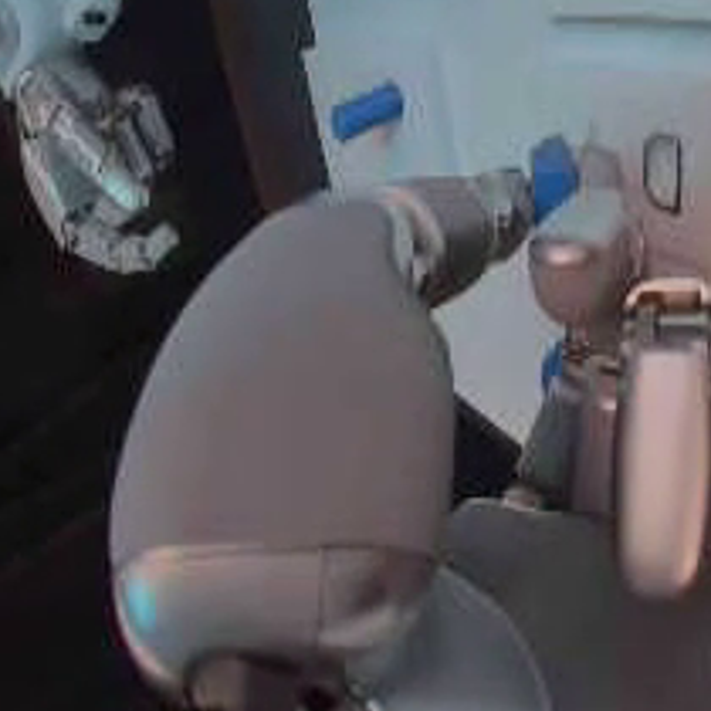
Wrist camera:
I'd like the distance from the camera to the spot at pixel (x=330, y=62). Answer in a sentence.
In this image, the depth of the spot at pixel (x=330, y=62) is roughly 28 cm.
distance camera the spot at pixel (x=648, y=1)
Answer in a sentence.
The distance between the camera and the spot at pixel (x=648, y=1) comes out to 10 cm.
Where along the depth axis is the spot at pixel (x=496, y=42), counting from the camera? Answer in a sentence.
The scene depth at the spot at pixel (x=496, y=42) is 16 cm.
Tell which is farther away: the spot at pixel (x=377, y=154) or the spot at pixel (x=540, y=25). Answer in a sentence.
Of the spot at pixel (x=377, y=154) and the spot at pixel (x=540, y=25), the one with the larger depth is the spot at pixel (x=377, y=154).
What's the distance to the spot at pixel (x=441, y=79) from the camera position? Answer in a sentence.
The spot at pixel (x=441, y=79) sits 20 cm from the camera.
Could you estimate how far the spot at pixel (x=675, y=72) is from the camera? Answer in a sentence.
The spot at pixel (x=675, y=72) sits 10 cm from the camera.
